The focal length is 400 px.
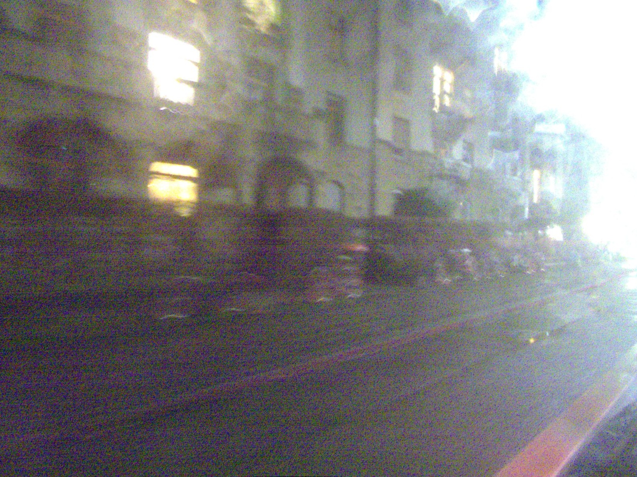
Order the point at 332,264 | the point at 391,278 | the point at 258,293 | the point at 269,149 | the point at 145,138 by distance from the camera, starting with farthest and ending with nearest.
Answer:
the point at 269,149, the point at 391,278, the point at 145,138, the point at 332,264, the point at 258,293

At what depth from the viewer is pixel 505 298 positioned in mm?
9809

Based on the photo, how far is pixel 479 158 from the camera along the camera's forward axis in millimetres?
26833

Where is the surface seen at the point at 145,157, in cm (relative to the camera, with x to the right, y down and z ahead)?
(-432, -196, 965)

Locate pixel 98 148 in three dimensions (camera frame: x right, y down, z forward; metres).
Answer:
(-5.90, -2.33, 10.24)

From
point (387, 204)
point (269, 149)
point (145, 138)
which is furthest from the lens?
point (387, 204)

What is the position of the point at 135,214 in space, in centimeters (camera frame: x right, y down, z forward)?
(-280, -35, 590)

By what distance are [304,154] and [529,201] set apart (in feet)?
83.2

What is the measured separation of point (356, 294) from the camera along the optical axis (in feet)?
29.5

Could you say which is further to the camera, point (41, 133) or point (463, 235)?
point (463, 235)

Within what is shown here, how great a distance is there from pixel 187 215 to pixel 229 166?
272 inches

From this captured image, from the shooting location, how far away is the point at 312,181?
13.9 metres

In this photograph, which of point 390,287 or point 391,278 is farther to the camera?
point 391,278

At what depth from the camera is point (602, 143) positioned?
46328 millimetres

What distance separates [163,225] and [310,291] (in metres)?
3.31

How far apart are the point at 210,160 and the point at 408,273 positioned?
7014mm

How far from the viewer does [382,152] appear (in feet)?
62.9

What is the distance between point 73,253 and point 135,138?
5093 mm

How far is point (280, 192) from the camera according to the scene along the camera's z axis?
1455 cm

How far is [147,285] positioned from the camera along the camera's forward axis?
634cm

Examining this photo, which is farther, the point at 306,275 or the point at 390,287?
the point at 390,287

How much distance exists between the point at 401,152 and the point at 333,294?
15217 millimetres

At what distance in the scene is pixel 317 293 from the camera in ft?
27.1
